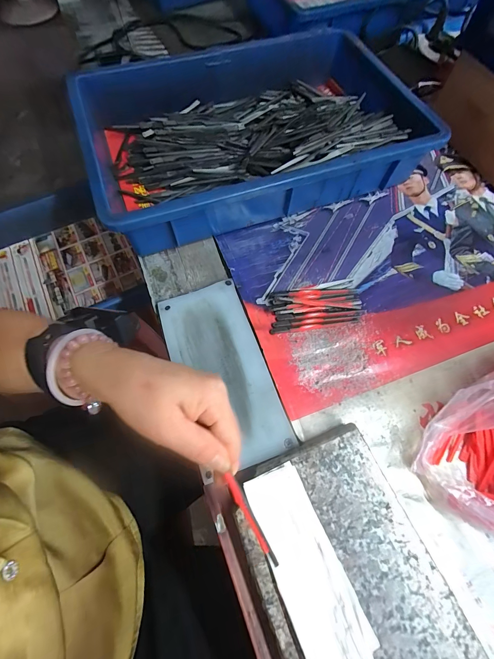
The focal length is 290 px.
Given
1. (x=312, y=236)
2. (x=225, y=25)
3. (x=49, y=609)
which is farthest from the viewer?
(x=225, y=25)

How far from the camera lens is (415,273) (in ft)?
1.209

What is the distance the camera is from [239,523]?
23.6 cm

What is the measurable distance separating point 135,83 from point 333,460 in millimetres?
556

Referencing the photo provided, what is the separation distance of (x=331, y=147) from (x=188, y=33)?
533 mm

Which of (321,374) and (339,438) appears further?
(321,374)

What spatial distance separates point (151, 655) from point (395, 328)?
17.50 inches

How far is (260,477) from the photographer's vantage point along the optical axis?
0.247m

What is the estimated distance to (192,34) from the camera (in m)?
0.638

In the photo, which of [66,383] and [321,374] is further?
[321,374]

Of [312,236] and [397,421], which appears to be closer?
[397,421]

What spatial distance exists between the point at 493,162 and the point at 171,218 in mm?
490

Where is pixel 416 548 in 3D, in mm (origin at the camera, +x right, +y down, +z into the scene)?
(136, 175, 233)

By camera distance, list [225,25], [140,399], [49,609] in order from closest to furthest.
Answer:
[140,399] < [49,609] < [225,25]

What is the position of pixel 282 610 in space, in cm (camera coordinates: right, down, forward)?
(2.6, 20.7, 21.5)

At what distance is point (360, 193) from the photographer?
408 mm

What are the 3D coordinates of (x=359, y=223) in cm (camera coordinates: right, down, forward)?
(15.5, -14.6, 40.0)

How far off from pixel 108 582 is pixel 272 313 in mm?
320

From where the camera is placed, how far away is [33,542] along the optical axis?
0.785ft

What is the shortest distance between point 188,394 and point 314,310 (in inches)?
7.53

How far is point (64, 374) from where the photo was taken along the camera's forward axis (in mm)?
226

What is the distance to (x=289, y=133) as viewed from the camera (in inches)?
16.28

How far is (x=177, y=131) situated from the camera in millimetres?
424
